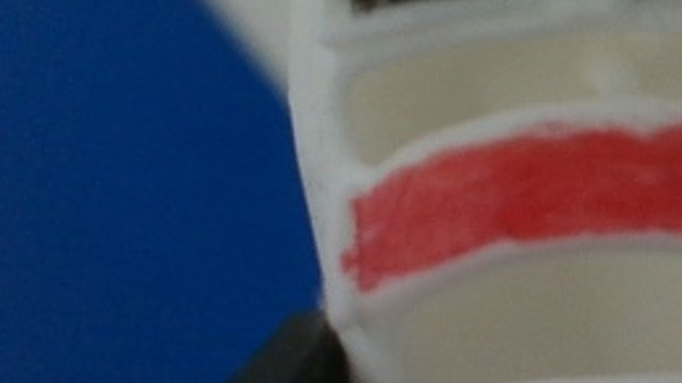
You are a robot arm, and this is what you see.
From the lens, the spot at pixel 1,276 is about 272 millimetres away.
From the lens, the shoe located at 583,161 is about 93 millimetres away.
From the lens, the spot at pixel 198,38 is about 263 millimetres away.
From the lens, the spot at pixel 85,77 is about 266 millimetres away.
